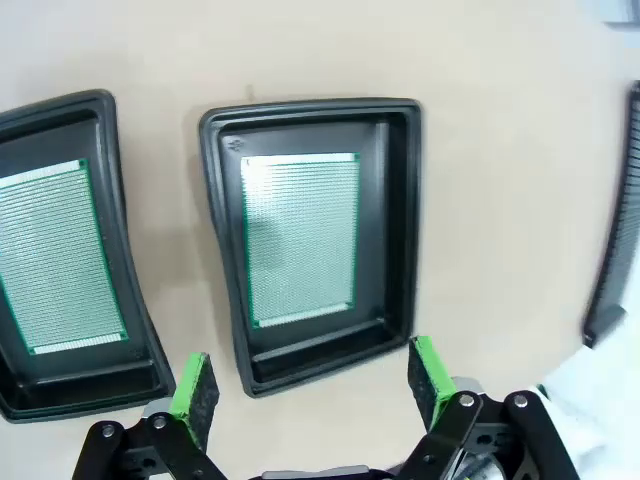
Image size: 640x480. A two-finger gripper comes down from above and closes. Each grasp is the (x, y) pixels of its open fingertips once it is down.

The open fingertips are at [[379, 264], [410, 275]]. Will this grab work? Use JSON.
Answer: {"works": true}

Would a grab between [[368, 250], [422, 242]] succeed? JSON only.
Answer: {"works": true}

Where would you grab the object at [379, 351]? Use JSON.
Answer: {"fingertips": [[203, 271], [250, 261]]}

